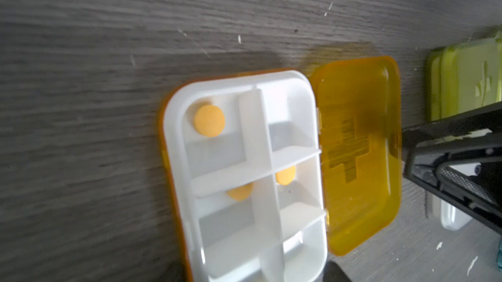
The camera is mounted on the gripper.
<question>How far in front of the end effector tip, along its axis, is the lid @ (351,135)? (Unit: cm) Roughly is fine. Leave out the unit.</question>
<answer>6</answer>
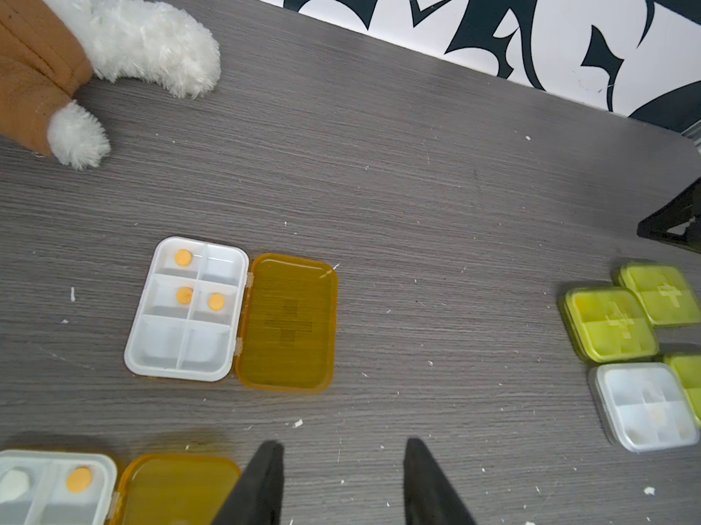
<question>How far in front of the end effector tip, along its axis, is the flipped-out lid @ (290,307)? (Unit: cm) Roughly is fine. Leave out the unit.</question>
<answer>17</answer>
